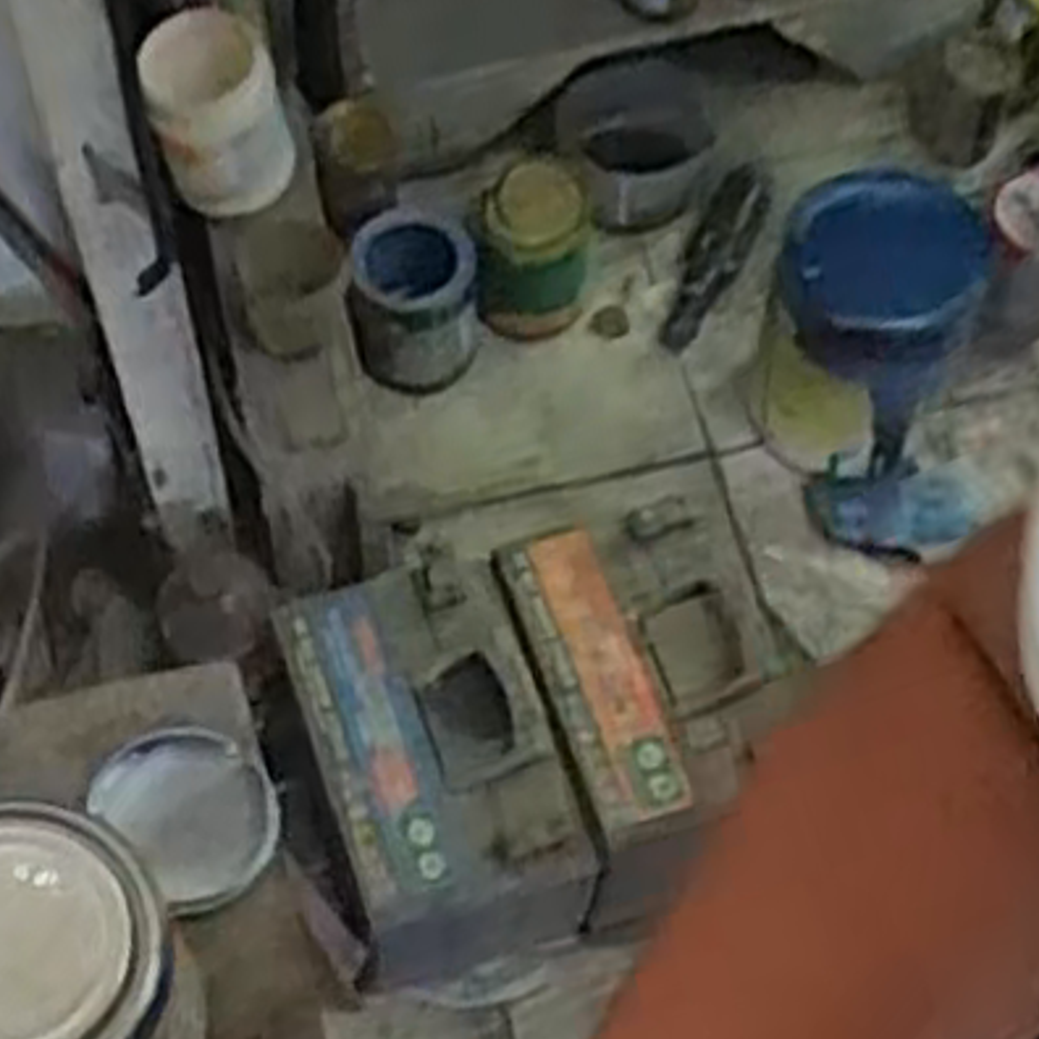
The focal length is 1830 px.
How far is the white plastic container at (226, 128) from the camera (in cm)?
140.3
